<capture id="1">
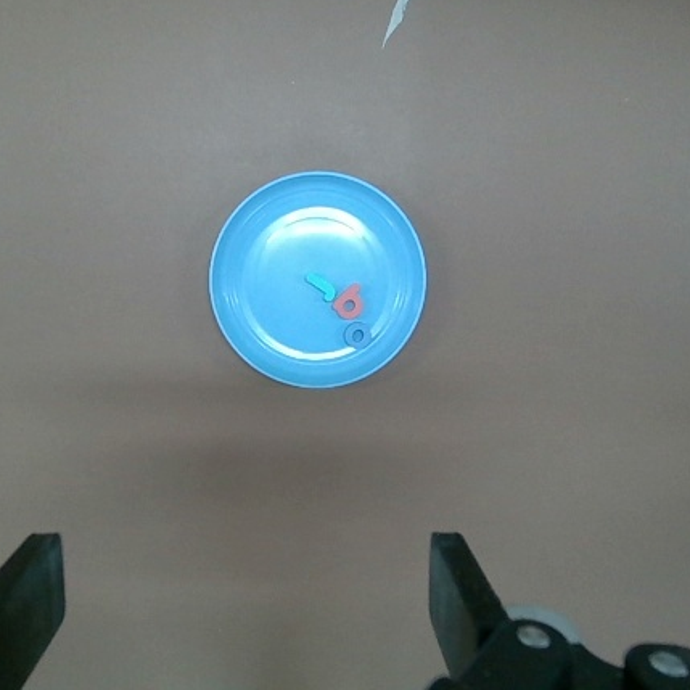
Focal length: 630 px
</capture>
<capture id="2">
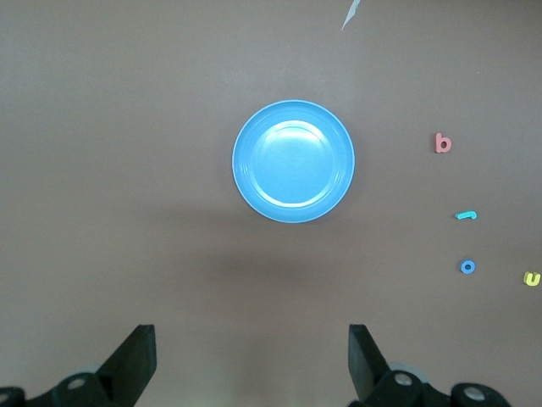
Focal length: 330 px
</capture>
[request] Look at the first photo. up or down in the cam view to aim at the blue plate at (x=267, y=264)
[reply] up
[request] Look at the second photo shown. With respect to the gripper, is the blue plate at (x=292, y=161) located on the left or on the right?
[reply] right
